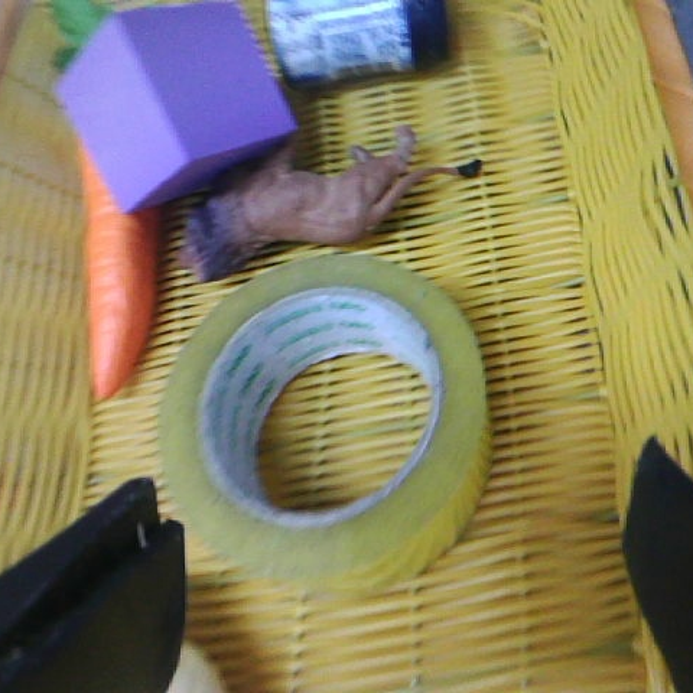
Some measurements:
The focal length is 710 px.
Scanning the photo from right to left, which object comes up first: the tape or the purple block @ column 172, row 97? -> the tape
Which has fewer pixel columns between it and the image's right edge: the purple block @ column 172, row 97 or the tape? -> the tape
For the carrot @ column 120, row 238 to be kept by the crop, which half of the frame should be trimmed off, left or right? -> right
For 'the gripper does not have the carrot on its ___ side' to be accurate in the camera view, which word goes in the blank, right or left? -> right
If you swept your eyes down from the top edge of the picture, which of the purple block @ column 172, row 97 or the carrot would you come to first? -> the purple block
